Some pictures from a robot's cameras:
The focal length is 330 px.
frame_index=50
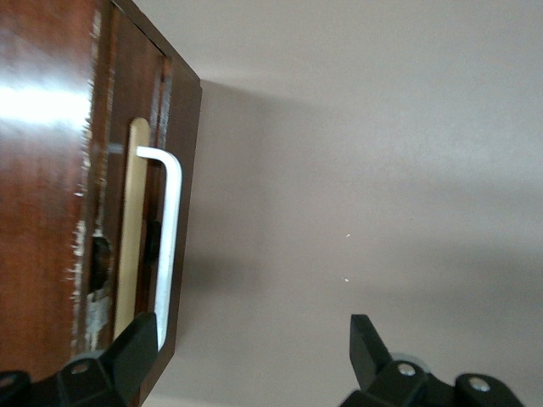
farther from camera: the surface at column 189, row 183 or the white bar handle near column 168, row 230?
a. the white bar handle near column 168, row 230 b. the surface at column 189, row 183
b.
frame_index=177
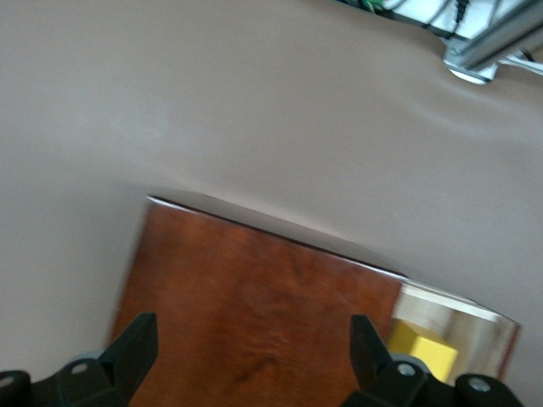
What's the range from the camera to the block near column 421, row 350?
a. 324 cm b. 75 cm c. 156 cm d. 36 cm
d.
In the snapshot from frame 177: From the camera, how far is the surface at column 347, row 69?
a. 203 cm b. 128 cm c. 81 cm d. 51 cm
d.
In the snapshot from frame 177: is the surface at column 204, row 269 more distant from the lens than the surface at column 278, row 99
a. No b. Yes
a.
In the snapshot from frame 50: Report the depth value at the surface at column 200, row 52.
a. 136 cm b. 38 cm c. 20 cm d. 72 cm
b.
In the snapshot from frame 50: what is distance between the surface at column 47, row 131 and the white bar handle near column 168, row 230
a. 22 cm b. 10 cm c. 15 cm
b.
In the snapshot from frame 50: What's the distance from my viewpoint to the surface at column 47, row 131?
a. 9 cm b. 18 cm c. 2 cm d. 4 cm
b.
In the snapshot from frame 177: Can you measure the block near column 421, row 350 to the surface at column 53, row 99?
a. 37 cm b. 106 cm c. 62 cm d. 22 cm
c.
